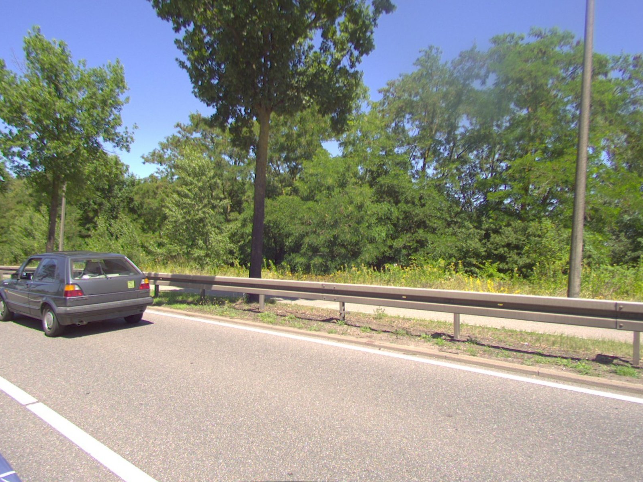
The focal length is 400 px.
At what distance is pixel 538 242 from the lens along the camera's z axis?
46.3ft

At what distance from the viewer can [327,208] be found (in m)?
18.5

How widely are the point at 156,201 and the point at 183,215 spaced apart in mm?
15412

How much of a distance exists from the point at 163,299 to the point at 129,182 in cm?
4113

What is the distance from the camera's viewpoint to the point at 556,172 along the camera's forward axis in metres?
16.3

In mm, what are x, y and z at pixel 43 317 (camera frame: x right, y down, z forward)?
(-4710, 1253, 6469)

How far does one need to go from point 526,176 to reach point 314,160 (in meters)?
9.82

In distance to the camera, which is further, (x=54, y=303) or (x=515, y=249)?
(x=515, y=249)

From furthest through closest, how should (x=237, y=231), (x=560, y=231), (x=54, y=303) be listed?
(x=237, y=231) > (x=560, y=231) > (x=54, y=303)

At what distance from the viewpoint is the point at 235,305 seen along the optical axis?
9.28 m

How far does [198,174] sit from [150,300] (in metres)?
17.0

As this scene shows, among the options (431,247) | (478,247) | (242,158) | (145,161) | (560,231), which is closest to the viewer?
(560,231)

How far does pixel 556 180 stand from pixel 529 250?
383 centimetres

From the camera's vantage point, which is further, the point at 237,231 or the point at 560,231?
the point at 237,231

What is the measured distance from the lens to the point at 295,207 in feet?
60.8

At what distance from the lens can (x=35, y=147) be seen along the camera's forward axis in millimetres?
14863

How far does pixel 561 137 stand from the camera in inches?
704

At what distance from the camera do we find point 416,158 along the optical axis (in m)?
25.8

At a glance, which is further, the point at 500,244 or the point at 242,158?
the point at 242,158

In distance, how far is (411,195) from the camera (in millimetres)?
19179

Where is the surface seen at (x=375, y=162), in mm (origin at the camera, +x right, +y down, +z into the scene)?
(2629, -3734, 19867)

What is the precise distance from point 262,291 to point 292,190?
1731cm

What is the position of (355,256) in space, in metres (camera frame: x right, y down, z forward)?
(1.64, 0.73, 19.79)
